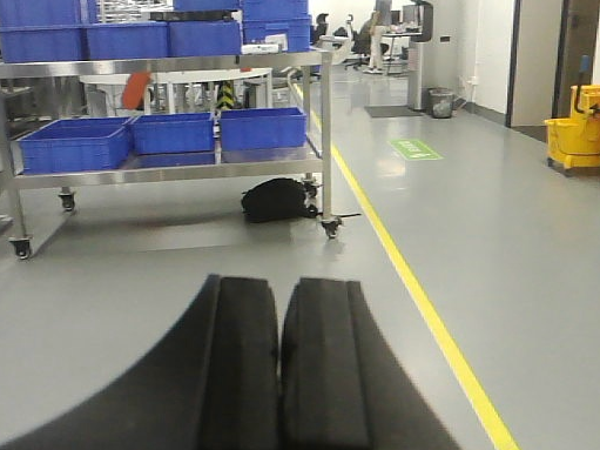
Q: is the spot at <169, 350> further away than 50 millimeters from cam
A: yes
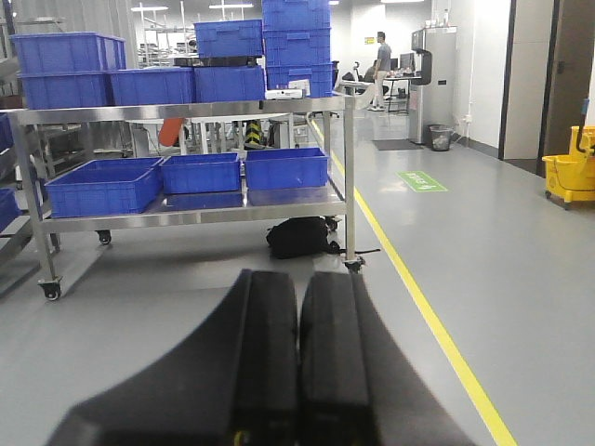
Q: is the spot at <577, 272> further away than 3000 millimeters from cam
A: no
